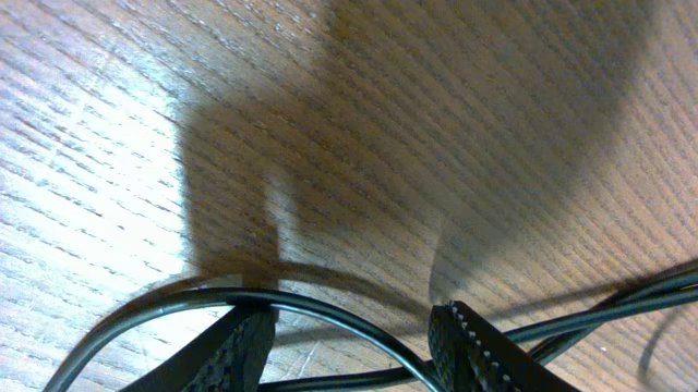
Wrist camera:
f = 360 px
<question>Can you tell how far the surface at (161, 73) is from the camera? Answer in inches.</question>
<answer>The distance between the lens and the surface at (161, 73) is 2.7 in.</answer>
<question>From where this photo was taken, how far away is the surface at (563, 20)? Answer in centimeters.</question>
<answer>The depth of the surface at (563, 20) is 7.9 cm.</answer>
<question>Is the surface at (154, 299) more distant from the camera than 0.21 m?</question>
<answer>No.</answer>
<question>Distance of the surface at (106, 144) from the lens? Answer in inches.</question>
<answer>The distance from the camera to the surface at (106, 144) is 2.9 in.</answer>
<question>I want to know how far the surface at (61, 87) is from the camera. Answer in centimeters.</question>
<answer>The camera sees the surface at (61, 87) at a depth of 6.7 cm.</answer>
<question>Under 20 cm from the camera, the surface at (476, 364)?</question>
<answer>Yes.</answer>
